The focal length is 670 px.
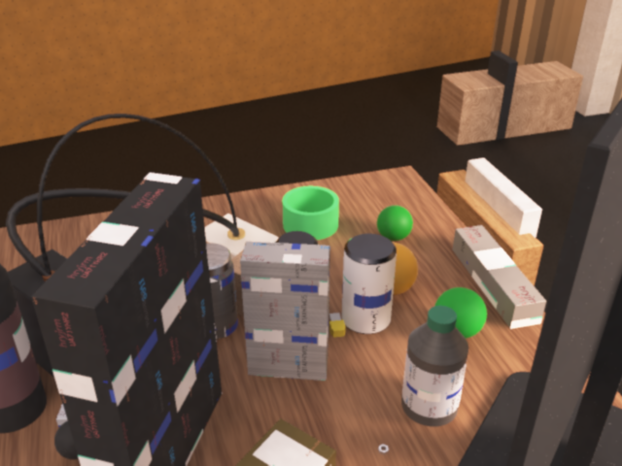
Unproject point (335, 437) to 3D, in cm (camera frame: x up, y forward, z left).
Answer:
(-22.9, 75.4, -2.8)

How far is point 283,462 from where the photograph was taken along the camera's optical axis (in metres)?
0.69

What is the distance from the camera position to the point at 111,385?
1.732 ft

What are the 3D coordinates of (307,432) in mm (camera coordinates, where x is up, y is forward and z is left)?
(-225, 759, 4)

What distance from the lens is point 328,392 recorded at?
0.81m

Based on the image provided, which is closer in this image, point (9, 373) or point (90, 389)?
point (90, 389)

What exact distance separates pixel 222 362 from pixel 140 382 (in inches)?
10.94

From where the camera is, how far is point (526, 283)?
0.92 metres

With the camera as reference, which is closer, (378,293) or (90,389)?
(90,389)

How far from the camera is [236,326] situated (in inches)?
35.24

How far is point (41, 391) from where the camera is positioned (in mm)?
775

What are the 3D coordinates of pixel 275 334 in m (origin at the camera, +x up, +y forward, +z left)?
(-0.119, 0.790, 0.042)

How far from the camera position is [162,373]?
0.62m

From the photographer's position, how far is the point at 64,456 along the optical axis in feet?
2.33

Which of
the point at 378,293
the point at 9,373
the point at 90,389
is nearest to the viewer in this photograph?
the point at 90,389

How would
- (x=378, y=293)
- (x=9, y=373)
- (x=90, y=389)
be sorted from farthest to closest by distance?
(x=378, y=293), (x=9, y=373), (x=90, y=389)

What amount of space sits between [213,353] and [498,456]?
32.7 centimetres

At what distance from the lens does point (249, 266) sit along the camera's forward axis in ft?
2.42

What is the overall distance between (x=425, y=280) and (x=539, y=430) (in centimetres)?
62.7

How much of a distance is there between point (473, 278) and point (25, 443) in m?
0.63

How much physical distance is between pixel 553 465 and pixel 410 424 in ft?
0.51

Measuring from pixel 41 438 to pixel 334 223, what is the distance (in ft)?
1.77

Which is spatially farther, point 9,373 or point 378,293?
point 378,293
